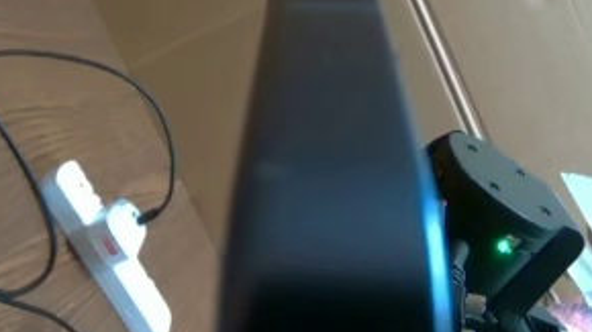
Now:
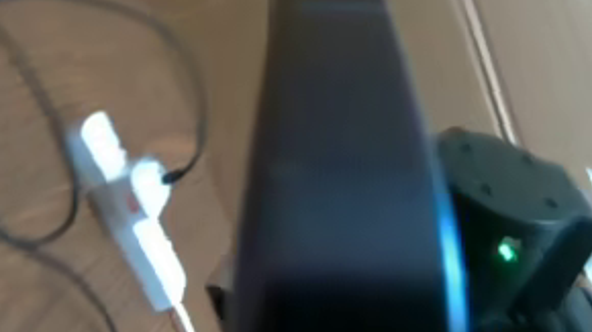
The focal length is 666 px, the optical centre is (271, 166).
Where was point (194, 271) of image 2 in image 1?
[180, 306]
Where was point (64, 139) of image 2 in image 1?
[39, 189]
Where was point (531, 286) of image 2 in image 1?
moved
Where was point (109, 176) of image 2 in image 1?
[86, 220]
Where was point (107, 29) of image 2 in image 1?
[79, 77]
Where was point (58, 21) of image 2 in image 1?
[28, 74]
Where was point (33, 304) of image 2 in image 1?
out of view
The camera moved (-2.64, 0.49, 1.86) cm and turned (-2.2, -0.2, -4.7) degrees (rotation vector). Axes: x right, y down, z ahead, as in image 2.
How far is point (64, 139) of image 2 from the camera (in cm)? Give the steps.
Same point in image 1: (39, 189)
Lens distortion: small
Without the rotation = (39, 189) rotated by (2.2, 0.2, 4.7) degrees = (42, 144)
Shift in x = 42 - 64 = -22 px
Pixels from centre = 42 - 271 = -229 px
Depth = (focal length * move right - pixels from centre * move ahead) / shift = (666 * (-2.64) - (-229) * 1.86) / (-22) = (-1758.24 - (-425.94)) / (-22) = -1332.3 / (-22) = 60.6 cm
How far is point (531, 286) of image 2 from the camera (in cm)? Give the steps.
Same point in image 1: it moved, so can't triangulate
Estimated depth: about 26.6 cm
